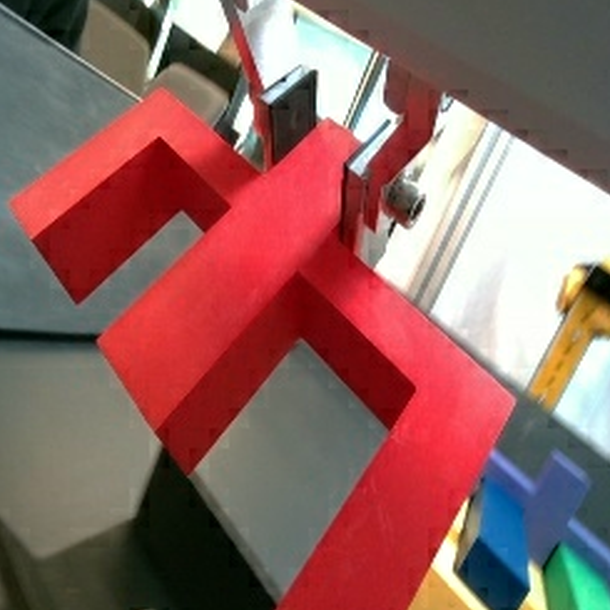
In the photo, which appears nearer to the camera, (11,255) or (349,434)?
(11,255)

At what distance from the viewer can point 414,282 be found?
0.666m

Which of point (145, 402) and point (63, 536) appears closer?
point (145, 402)

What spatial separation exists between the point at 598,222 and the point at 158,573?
2.148 feet

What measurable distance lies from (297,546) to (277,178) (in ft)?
0.766

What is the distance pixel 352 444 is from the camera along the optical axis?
0.484m

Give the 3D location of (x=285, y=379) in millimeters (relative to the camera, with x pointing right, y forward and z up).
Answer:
(-27, 520, -75)

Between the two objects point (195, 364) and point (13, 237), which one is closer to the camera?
point (195, 364)

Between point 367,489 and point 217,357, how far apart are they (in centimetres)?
4.6

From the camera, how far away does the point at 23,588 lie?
0.452ft

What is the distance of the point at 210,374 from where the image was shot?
105 mm

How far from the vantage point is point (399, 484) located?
89 mm

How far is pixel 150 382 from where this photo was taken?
0.102 meters

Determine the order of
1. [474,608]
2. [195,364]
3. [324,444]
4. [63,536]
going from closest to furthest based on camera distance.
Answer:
[195,364] < [63,536] < [474,608] < [324,444]

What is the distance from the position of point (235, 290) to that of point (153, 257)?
32.2 cm

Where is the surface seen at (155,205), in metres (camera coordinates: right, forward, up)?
(-0.062, 0.160, 0.031)

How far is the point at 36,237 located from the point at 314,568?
4.71 inches

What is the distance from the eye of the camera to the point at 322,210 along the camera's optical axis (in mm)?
127

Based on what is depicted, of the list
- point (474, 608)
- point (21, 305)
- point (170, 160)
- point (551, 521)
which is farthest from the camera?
point (551, 521)

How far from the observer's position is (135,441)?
0.279 m

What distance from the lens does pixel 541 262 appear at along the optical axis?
1.943 ft

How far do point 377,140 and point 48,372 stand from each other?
278 mm

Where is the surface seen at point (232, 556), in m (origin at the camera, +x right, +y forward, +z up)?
(-0.035, 0.187, -0.092)
